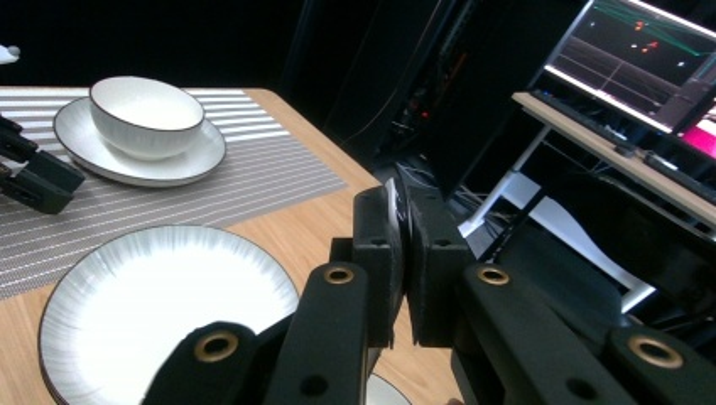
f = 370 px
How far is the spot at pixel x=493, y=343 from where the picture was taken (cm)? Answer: ~5.8cm
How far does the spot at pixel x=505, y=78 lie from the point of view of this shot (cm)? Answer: ~165.2cm
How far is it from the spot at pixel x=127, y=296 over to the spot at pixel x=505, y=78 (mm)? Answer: ~1726mm
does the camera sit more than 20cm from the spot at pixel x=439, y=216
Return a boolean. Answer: false
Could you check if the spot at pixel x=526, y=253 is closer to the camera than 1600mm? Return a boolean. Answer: true
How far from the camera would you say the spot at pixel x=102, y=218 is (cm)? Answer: ~35.6cm
